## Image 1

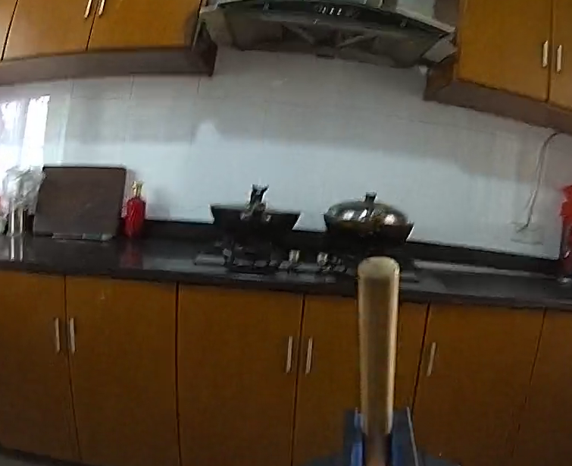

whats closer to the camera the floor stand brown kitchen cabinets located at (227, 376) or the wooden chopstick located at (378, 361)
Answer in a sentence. I'd say the wooden chopstick.
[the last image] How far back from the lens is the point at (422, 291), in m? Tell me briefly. Close to 1.29 m.
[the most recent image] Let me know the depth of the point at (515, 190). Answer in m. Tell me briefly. 1.80 m or so.
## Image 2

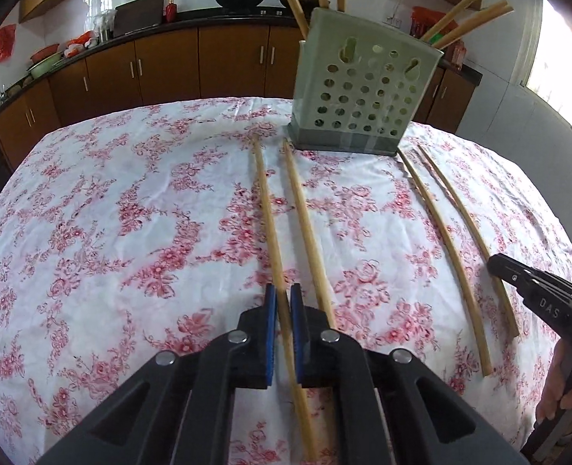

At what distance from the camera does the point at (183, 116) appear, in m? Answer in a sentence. It's roughly 0.24 m from the lens.
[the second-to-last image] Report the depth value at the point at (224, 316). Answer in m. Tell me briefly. 1.29 m from the camera.
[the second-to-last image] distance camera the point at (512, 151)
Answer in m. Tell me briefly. 1.80 m.
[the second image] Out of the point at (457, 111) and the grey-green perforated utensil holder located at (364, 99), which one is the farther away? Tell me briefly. Probably the point at (457, 111).
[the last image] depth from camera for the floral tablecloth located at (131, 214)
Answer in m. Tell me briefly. 0.15 m.
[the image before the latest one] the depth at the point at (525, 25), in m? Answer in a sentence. That's 1.41 m.
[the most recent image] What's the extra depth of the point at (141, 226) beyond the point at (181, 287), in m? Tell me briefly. 0.02 m, approximately.
